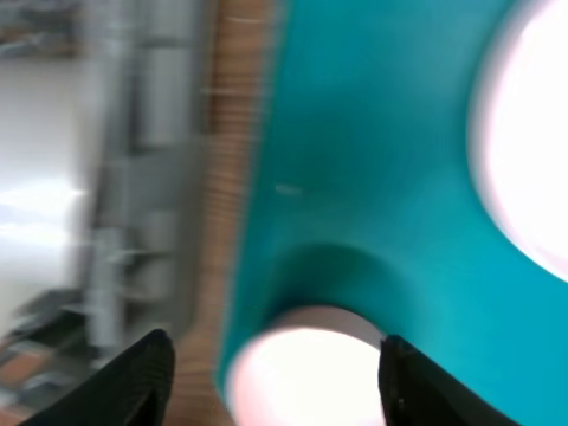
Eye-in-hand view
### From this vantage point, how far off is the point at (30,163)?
Approximately 0.15m.

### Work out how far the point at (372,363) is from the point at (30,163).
Approximately 0.22m.

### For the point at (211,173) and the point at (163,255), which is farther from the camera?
The point at (211,173).

